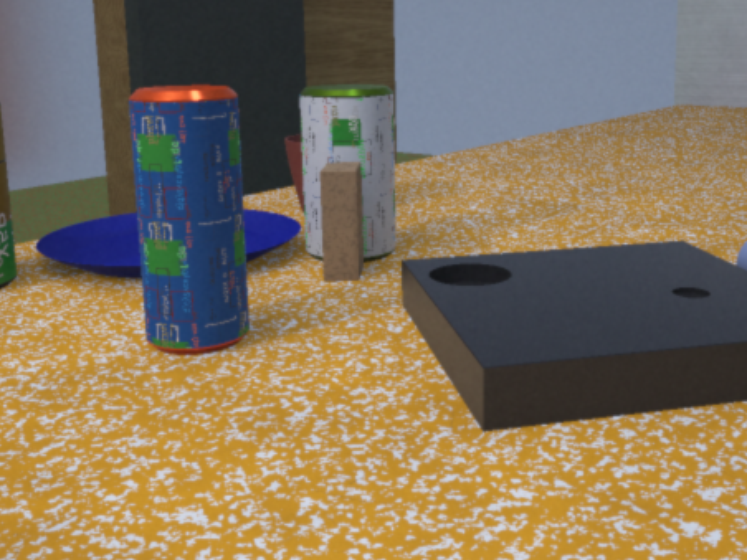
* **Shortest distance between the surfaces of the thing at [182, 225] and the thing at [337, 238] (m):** 0.095 m
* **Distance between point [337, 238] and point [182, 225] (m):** 0.154 m
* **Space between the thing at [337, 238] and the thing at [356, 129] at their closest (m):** 0.005 m
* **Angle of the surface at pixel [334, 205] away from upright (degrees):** 0 deg
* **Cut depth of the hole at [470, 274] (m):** 0.011 m
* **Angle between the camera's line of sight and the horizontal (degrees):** 16 deg
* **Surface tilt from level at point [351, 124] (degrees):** 90 deg
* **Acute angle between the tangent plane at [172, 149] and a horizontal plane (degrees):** 90 deg
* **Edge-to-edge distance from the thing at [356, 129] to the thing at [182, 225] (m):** 0.135 m
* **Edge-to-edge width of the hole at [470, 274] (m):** 0.046 m
